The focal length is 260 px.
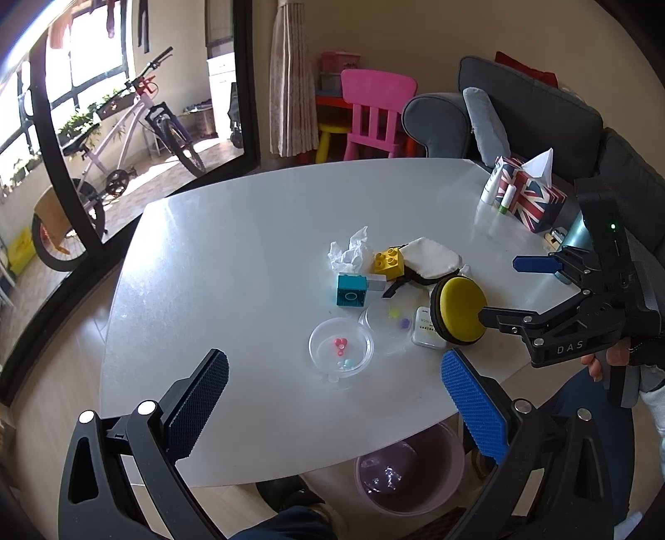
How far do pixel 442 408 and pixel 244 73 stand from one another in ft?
5.353

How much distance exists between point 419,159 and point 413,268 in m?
0.443

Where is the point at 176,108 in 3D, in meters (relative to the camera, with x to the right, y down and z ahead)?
(-1.561, -1.690, 1.690)

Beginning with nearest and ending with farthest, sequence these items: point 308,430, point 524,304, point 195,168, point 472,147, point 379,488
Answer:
1. point 308,430
2. point 524,304
3. point 379,488
4. point 472,147
5. point 195,168

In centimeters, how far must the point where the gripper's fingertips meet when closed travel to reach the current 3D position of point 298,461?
13.7

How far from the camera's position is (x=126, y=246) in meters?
1.031

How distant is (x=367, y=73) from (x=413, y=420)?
4.182 feet

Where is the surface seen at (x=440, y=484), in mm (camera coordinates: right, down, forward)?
(211, 408, 361)

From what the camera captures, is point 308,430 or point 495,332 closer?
point 308,430

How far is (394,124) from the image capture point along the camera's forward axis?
1016 mm

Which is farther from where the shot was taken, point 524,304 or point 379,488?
point 379,488

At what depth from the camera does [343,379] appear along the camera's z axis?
23.7cm

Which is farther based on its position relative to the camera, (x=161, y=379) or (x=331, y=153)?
(x=331, y=153)

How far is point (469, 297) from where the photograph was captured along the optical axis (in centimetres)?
25.3

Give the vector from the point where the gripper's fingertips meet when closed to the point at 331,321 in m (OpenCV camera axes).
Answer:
(-0.005, 0.009, 0.146)

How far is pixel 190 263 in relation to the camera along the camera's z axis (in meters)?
0.331

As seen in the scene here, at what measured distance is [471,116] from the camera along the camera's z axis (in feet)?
1.869

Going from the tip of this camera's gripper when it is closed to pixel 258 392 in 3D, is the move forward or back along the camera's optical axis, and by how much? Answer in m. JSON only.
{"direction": "forward", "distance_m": 0.092}

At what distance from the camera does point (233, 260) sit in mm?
336

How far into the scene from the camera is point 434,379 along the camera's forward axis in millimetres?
236

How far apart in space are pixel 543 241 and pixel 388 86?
94.4 cm

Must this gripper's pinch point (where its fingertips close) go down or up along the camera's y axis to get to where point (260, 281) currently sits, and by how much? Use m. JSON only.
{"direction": "up", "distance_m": 0.035}

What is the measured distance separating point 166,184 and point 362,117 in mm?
1353

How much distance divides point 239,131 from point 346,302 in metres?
1.519

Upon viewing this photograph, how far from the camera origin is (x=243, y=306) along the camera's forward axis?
287mm

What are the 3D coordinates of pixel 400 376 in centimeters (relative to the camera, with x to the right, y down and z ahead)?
(6.4, 9.5, 23.9)

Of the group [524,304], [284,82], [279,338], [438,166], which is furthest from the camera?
[284,82]
